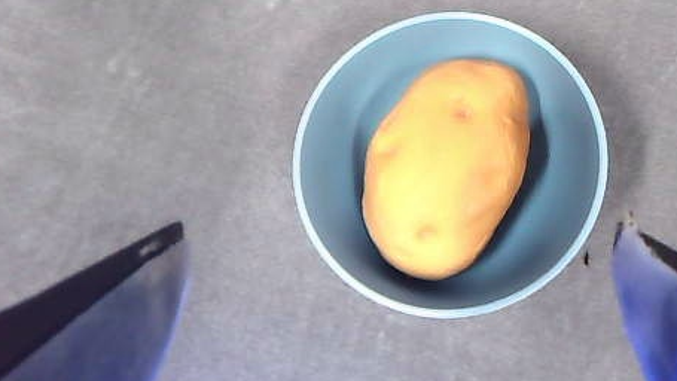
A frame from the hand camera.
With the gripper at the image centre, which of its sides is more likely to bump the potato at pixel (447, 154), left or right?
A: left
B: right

B

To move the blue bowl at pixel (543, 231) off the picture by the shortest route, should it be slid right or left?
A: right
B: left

A

